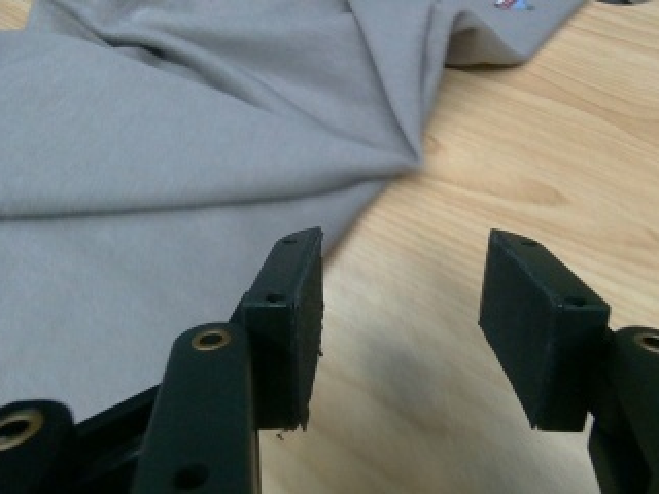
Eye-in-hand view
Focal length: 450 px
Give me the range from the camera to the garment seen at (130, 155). Somewhere near 17.1 cm.
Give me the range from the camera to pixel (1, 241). Somewhere near 15.7 cm.
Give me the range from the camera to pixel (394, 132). Somewhere near 17.6 cm.
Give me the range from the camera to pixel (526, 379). Somewhere near 7.7 cm.
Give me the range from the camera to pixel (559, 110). Somewhere near 18.3 cm.
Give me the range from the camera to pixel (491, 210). Somewhere near 15.7 cm.
